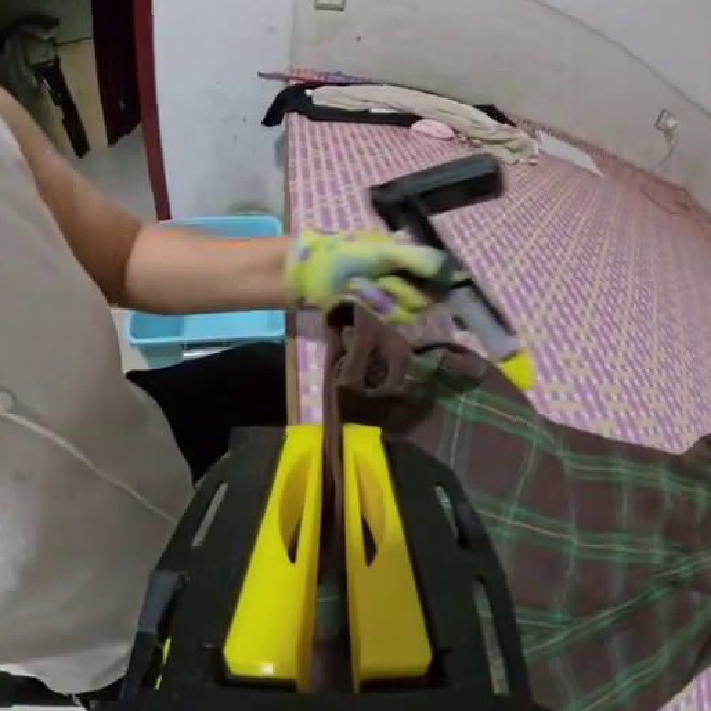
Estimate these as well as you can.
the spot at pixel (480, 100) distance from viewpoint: 1.28 metres.
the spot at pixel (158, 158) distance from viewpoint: 1.24 metres.
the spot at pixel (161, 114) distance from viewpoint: 1.14 metres.
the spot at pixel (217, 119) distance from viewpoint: 1.21 metres.
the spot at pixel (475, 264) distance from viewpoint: 0.60 metres.
